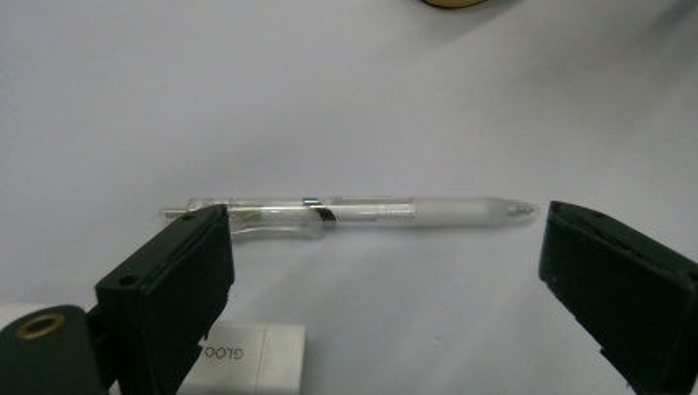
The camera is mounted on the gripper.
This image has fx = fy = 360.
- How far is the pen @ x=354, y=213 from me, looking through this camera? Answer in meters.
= 0.147
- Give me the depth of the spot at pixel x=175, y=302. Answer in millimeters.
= 64
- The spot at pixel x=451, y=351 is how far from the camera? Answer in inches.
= 4.8
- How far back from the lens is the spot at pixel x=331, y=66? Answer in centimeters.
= 19.7
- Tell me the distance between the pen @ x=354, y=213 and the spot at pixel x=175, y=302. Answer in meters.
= 0.091
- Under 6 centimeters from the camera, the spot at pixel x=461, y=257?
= no
